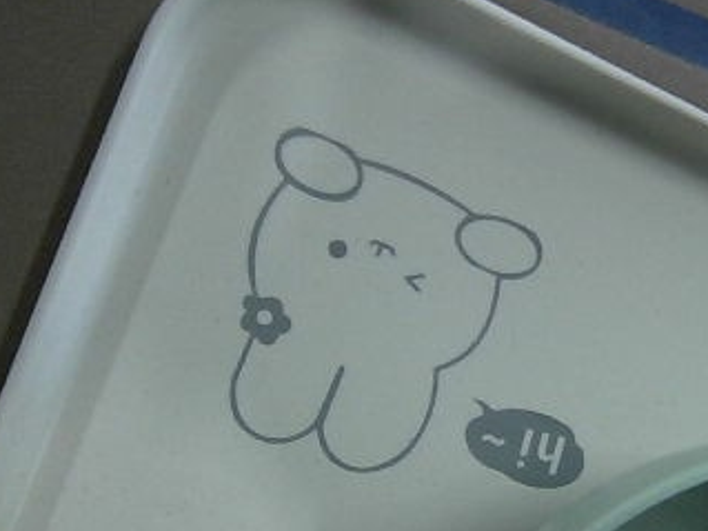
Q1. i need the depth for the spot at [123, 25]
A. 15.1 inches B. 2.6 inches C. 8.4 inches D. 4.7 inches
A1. C.

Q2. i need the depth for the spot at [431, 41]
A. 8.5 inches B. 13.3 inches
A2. A.

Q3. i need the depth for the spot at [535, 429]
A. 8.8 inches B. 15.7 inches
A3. A.

